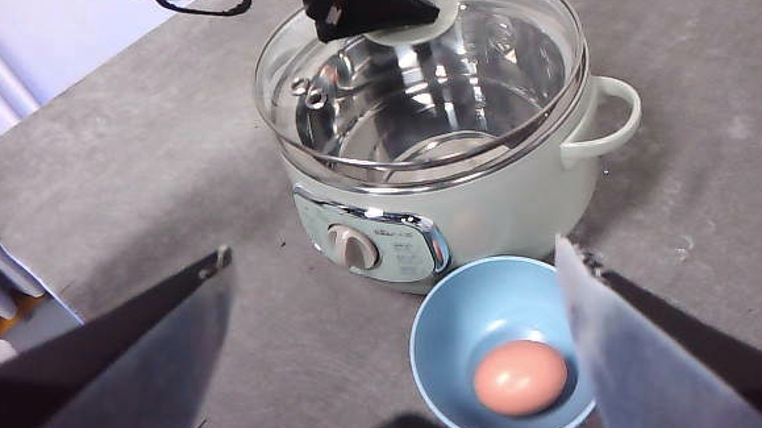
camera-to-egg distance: 36.0 centimetres.
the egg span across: 5.6 centimetres.
